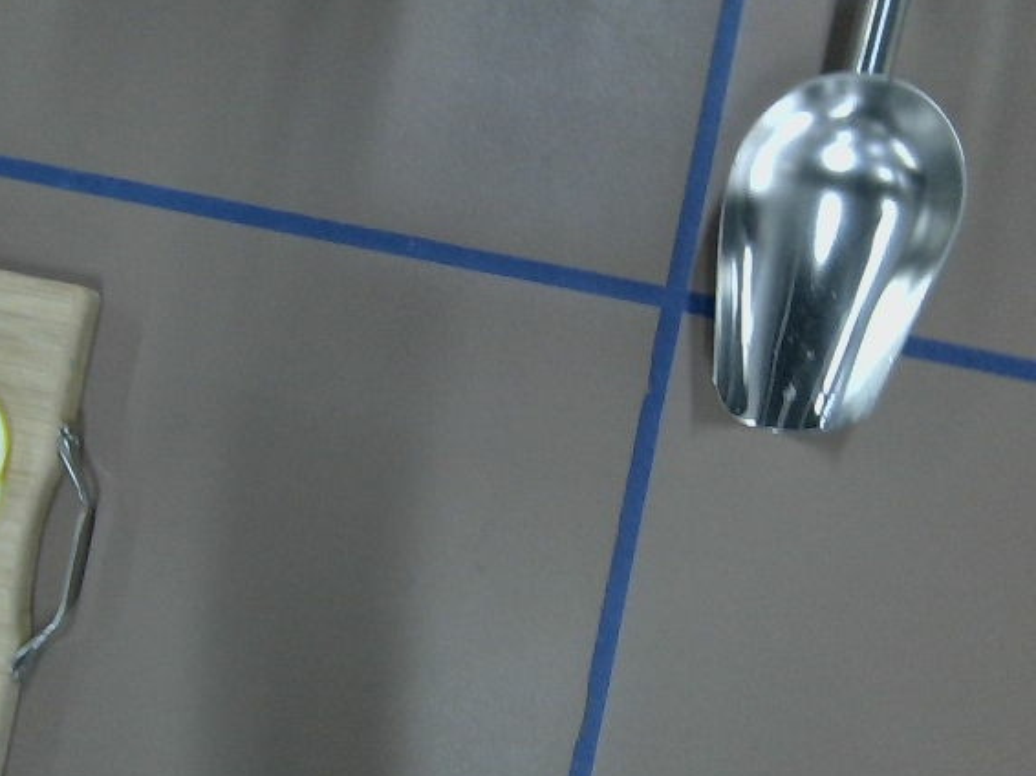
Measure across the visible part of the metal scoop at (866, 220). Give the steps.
Real size ~ 9.5 cm
Edges: (736, 157), (943, 258)
Size in the image = sqrt((943 - 736)**2 + (258 - 157)**2) = 230 px
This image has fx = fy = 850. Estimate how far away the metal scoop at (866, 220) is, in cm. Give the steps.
Depth = focal length * real size / size in the image = 850 * 9.5 / 230 = 35.1 cm
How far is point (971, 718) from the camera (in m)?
0.381
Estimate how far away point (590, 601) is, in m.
0.387
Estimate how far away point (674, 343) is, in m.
0.389
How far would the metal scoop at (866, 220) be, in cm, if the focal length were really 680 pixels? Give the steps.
Depth = focal length * real size / size in the image = 680 * 9.5 / 230 = 28.1 cm
